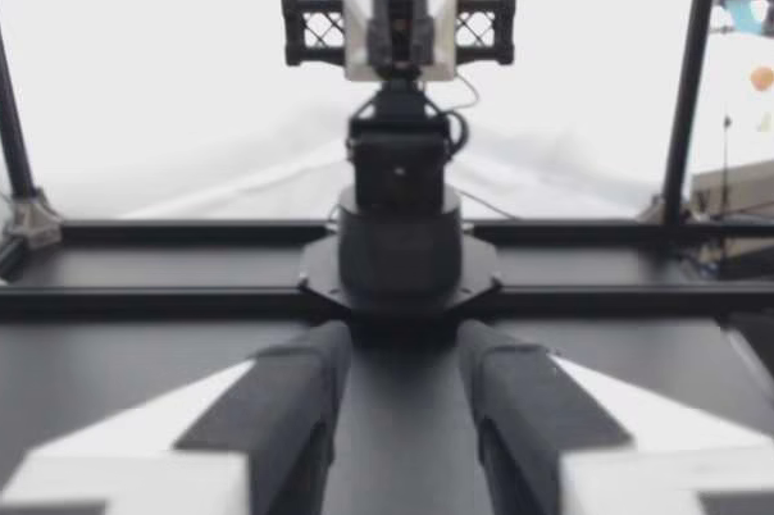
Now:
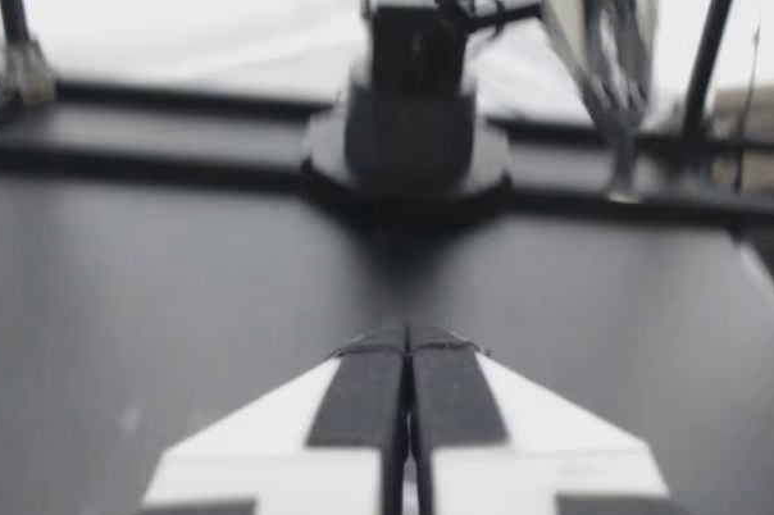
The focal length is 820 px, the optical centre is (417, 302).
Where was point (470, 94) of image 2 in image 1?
[454, 209]
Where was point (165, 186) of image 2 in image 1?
[170, 320]
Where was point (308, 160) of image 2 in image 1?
[305, 281]
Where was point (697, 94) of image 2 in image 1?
[674, 183]
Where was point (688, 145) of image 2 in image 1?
[670, 235]
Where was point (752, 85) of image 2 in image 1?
[726, 169]
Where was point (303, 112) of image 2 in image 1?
[297, 236]
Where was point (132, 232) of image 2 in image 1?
[140, 370]
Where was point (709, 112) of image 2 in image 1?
[687, 198]
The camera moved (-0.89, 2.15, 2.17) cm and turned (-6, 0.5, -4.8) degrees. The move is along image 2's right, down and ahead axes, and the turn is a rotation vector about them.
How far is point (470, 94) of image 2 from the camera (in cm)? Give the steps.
In image 1: (454, 209)
Lens distortion: small
With the camera's turn undone = (454, 209) rotated by (6, -0.5, 4.8) degrees = (459, 124)
Disparity in y = 124 − 94 = 30 px
Pixels from centre = 124 − 302 = -178 px
Depth = (focal length × move down − pixels from centre × move ahead) / disparity = (820 × 2.15 − (-178) × 2.17) / 30 = (1763 − (-386.26)) / 30 = 2149.26 / 30 = 71.6 cm
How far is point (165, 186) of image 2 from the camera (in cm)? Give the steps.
In image 1: (170, 320)
Lens distortion: small
With the camera's turn undone = (170, 320) rotated by (6, -0.5, 4.8) degrees = (164, 213)
Disparity in y = 213 − 186 = 27 px
Pixels from centre = 213 − 302 = -89 px
Depth = (focal length × move down − pixels from centre × move ahead) / disparity = (820 × 2.15 − (-89) × 2.17) / 27 = (1763 − (-193.13)) / 27 = 1956.13 / 27 = 72.4 cm
